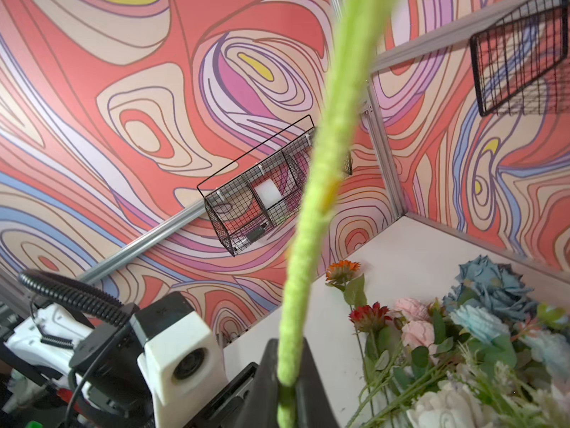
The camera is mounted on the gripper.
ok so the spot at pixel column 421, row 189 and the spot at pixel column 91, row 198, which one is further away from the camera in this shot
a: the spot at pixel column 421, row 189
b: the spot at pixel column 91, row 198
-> a: the spot at pixel column 421, row 189
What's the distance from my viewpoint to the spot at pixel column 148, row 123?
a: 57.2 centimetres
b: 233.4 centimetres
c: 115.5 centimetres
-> a: 57.2 centimetres
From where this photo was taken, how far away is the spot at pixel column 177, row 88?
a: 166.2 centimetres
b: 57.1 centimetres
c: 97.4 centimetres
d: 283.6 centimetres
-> b: 57.1 centimetres
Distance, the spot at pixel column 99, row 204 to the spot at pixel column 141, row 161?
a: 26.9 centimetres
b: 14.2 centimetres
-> b: 14.2 centimetres
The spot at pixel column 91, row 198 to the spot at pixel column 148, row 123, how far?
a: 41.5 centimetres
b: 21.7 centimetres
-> b: 21.7 centimetres
